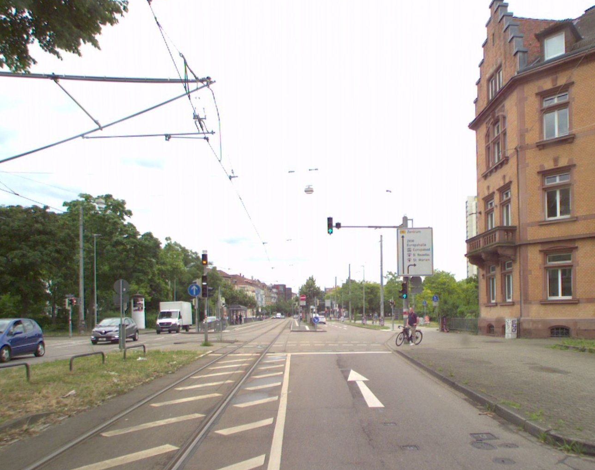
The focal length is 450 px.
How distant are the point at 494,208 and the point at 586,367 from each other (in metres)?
16.8

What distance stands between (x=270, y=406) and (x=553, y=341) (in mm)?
15036

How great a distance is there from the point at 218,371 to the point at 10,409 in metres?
5.45

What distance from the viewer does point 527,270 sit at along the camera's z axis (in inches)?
820

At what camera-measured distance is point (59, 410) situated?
6.75 metres

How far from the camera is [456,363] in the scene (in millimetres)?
11011

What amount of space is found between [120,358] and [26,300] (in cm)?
3223

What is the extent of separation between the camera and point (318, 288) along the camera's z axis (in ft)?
195

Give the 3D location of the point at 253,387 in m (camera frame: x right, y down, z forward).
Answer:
(-0.86, 3.05, 8.82)

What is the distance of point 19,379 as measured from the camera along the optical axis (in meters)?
9.81

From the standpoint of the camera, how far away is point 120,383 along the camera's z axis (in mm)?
9042

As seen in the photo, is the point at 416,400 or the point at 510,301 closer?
the point at 416,400

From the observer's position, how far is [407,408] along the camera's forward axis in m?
6.55

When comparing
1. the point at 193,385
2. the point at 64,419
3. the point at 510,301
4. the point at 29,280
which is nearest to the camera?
the point at 64,419

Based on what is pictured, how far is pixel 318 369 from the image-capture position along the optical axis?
11497 mm

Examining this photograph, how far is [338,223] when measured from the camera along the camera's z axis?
2278 cm

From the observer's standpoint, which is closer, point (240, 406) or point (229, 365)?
point (240, 406)

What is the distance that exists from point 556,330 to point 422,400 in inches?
630

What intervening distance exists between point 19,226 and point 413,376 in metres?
38.4

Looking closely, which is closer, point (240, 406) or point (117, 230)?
point (240, 406)

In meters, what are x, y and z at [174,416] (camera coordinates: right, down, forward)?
(-1.78, 2.61, 6.39)

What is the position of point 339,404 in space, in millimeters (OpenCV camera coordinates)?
(709, 2757, 7077)

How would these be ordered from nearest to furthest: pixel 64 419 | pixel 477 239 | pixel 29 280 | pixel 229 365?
pixel 64 419
pixel 229 365
pixel 477 239
pixel 29 280
